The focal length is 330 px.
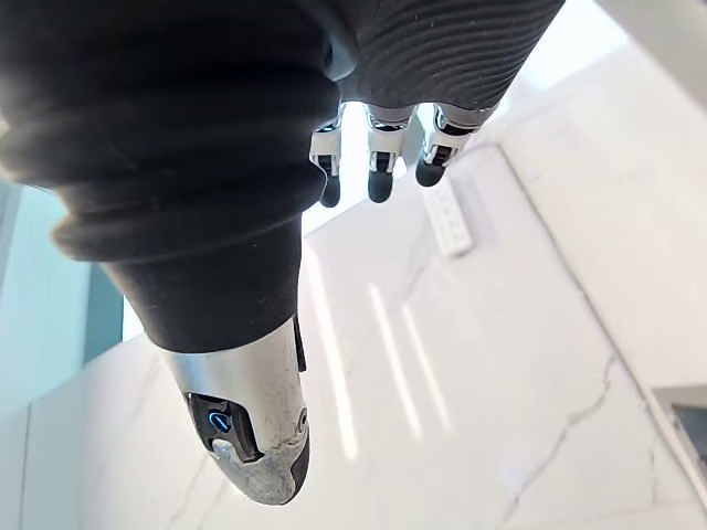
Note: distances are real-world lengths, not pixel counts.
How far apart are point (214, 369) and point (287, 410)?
0.027 meters

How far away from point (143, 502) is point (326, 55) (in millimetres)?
1308

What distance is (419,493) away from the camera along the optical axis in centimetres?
68.0

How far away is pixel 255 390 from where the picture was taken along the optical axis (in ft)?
0.237

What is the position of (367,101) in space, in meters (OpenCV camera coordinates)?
(0.006, -0.044, 0.083)

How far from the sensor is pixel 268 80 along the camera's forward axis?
0.042m

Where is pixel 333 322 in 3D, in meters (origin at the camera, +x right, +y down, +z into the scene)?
(-0.028, 0.121, 0.886)

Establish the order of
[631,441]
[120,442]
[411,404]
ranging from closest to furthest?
1. [631,441]
2. [411,404]
3. [120,442]

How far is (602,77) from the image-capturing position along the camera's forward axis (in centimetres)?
68.1

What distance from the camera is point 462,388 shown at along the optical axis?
69.0 centimetres

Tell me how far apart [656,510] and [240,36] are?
0.790 m

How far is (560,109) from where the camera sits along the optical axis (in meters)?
0.709

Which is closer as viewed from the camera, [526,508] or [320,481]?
[526,508]

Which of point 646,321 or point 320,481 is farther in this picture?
point 320,481

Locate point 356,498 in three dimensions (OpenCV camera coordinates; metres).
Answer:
(0.029, 0.491, 0.741)

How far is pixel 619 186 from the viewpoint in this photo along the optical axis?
624 mm

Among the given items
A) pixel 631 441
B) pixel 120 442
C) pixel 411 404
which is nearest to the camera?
pixel 631 441

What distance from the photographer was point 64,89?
35 mm

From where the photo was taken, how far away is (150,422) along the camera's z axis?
108.0 centimetres

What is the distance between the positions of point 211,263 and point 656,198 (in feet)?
2.637

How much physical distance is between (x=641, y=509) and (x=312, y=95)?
30.51 inches

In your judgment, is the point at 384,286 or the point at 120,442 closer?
the point at 384,286

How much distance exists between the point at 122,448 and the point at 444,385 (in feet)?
3.619
